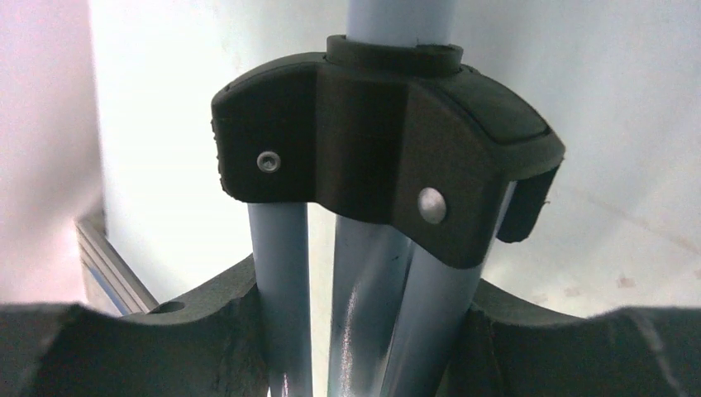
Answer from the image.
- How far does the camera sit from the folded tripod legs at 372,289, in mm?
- 79 millimeters
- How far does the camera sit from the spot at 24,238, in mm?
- 404 millimeters
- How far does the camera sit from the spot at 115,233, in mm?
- 371 millimeters
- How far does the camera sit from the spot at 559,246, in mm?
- 115 millimeters
